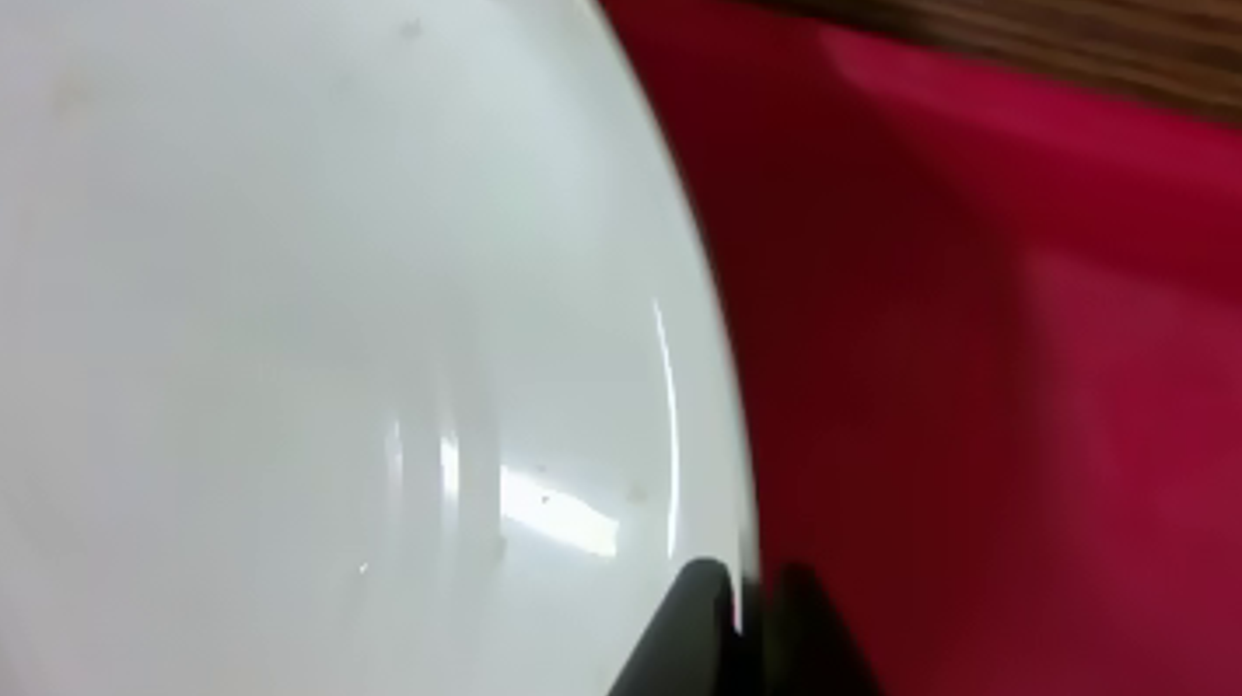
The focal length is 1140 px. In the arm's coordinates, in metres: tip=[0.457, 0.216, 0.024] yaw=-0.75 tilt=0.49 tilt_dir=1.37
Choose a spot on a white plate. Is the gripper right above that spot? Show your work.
White plate: pixel (166, 271)
Spot straight below the gripper: (824, 509)
Offset right in the image ~ -0.076 m
Offset up in the image ~ 0.025 m
Image right, in the arm's axes = (cos(yaw), sin(yaw)) = (cos(-0.75), sin(-0.75)) = (0.732, -0.682)
Image up, in the arm's axes = (-sin(yaw), cos(yaw)) = (0.682, 0.732)
Move = offset right * image right + offset up * image up = -0.076 * (0.732, -0.682) + 0.025 * (0.682, 0.732) = (-0.039, 0.070) m
Goal = tip + move = (0.457, 0.216) + (-0.039, 0.070) = (0.418, 0.286) m
Distance to move = sqrt((-0.039)**2 + 0.070**2) = 0.080 m
Lined up (within 0.02 m)? 0.080 >= 0.02, so no
